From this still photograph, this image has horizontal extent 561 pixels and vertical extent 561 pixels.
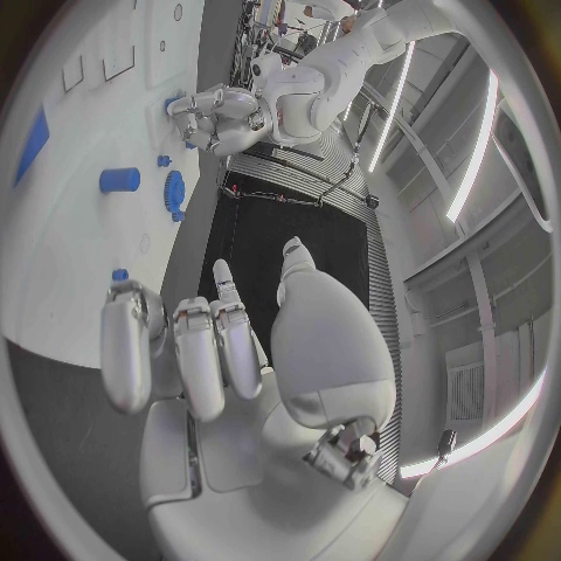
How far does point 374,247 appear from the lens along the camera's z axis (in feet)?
5.009

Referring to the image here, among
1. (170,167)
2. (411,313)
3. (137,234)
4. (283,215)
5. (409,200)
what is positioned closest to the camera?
(137,234)

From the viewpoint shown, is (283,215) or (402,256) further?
(402,256)

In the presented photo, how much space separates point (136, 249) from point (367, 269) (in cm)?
152.6

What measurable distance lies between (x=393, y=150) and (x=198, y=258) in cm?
399.0

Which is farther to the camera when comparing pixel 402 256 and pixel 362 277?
pixel 402 256

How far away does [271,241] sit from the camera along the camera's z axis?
1.022 metres

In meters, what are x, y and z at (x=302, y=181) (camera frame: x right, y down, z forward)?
(0.220, -0.652, 1.187)

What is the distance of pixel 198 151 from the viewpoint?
31.0 cm

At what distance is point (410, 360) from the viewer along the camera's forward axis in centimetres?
132.2

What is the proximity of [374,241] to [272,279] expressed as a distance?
132.9 centimetres

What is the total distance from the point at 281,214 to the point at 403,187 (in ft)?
9.621

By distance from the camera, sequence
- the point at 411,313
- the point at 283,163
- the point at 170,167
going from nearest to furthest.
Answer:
the point at 170,167 → the point at 283,163 → the point at 411,313

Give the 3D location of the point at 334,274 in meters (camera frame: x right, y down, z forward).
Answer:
(0.444, -0.039, 1.125)

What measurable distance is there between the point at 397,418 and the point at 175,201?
2.048 m

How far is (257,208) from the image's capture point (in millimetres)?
1045

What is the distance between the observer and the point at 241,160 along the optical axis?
40.67 inches

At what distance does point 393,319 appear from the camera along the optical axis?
4.481 feet

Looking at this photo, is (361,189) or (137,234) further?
(361,189)

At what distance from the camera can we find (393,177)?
249.4 centimetres

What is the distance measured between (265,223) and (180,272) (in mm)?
765

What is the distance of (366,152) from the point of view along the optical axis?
2.567 metres

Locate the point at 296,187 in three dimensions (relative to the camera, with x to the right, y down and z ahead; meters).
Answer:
(0.164, -0.583, 1.143)
